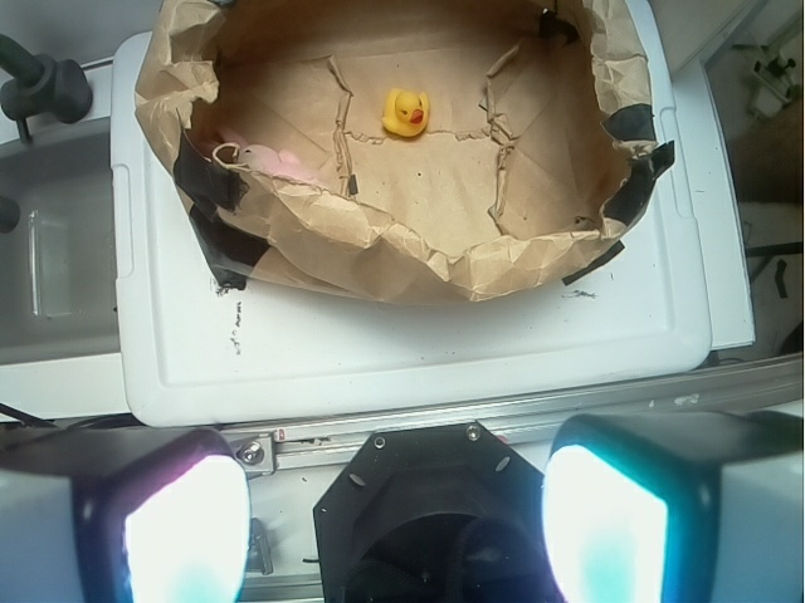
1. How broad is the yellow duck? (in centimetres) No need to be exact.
approx. 3cm
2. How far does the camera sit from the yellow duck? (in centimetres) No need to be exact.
approx. 29cm
